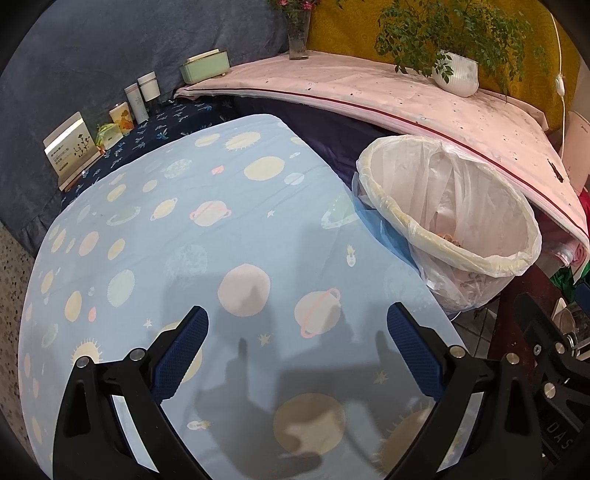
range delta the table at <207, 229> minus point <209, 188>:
-0.045 metres
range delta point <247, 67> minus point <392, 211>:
0.599 metres
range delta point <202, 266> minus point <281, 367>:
0.061 metres
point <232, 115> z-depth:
0.740 metres
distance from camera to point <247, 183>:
0.277 metres
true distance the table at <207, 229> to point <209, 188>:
0.075 metres
